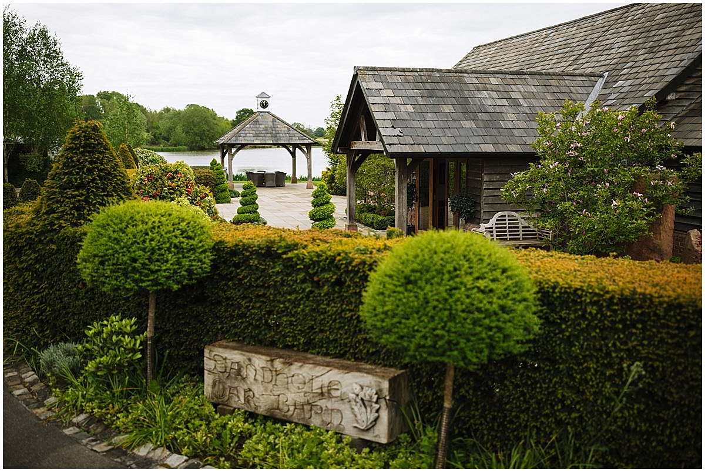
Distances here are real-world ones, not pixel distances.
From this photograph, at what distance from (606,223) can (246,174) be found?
92.3ft

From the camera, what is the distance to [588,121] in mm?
10055

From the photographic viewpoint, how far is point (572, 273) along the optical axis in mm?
4785

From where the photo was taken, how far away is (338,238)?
599 centimetres

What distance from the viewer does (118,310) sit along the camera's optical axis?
6926 millimetres

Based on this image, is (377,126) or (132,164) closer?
(377,126)

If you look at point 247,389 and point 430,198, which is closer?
point 247,389

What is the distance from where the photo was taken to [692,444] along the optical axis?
421 cm

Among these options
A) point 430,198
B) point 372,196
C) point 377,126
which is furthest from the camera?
point 372,196

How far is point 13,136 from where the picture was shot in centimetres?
3166

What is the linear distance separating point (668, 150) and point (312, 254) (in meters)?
7.78

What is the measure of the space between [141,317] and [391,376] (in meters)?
3.32

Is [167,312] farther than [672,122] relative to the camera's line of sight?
No

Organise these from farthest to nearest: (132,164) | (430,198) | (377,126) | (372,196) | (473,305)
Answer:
1. (132,164)
2. (372,196)
3. (430,198)
4. (377,126)
5. (473,305)

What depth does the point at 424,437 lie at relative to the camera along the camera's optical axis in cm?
489

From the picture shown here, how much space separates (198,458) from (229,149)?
2552cm

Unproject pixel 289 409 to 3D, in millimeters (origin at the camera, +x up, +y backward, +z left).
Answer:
(-1610, -5477, 579)

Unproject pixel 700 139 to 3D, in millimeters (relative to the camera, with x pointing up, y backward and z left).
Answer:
(1733, -10578, -6224)

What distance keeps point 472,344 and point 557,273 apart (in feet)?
3.75

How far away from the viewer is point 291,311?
225 inches

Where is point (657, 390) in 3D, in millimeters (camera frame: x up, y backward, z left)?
(-1108, -4242, -2188)

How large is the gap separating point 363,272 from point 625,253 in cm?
642

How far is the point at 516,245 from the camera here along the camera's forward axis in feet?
40.7
